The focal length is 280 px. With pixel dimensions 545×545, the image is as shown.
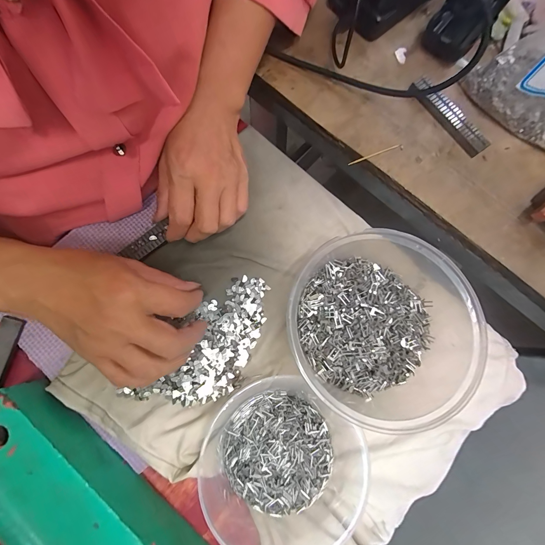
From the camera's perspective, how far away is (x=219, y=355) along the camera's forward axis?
0.247 m

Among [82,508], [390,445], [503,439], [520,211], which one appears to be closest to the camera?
[82,508]

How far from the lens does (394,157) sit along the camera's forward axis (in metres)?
0.290

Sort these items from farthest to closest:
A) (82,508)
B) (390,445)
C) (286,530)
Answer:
(390,445), (286,530), (82,508)

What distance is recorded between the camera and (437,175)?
0.287 metres

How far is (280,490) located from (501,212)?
321 mm

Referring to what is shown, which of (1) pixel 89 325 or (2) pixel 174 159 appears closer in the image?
(1) pixel 89 325

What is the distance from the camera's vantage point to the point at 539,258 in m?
0.277

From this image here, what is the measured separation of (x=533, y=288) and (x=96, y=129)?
38.9cm

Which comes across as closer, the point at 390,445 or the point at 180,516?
the point at 180,516

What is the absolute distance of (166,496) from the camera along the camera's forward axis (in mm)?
232

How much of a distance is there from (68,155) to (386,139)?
287 millimetres

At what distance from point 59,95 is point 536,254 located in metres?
0.406

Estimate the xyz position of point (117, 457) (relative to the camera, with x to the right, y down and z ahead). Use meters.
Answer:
(-0.127, 0.151, 0.226)

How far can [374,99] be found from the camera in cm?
29.4

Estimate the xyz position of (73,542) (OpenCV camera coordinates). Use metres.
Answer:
(-0.126, 0.170, 0.173)

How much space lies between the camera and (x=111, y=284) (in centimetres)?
18.2

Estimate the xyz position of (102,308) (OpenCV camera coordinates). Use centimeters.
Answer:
(-11.1, 2.4, 18.1)

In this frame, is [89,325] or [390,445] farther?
[390,445]

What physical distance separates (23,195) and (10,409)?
0.179 meters

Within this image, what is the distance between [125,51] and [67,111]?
5.7 cm

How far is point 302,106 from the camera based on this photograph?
290 mm

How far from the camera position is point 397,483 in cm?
24.8
